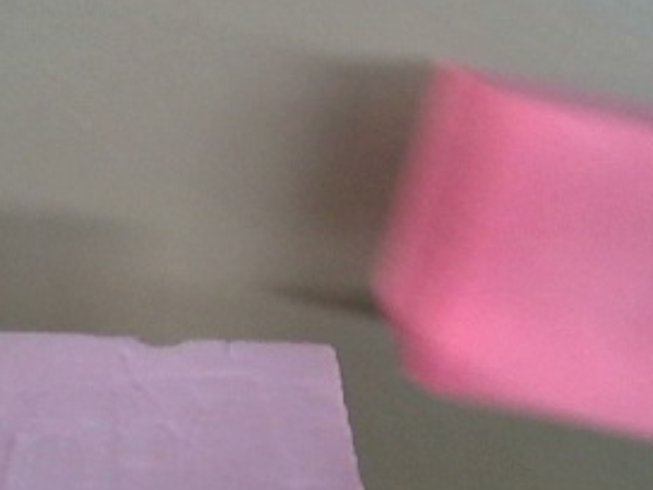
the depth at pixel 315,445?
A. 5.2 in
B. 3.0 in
A. 5.2 in
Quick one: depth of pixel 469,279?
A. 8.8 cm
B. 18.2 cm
B. 18.2 cm
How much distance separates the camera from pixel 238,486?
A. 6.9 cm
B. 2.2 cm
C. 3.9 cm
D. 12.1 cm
D. 12.1 cm
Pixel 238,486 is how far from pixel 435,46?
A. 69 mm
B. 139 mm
B. 139 mm
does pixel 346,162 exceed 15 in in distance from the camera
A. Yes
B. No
B. No
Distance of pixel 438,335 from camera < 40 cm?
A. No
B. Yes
B. Yes
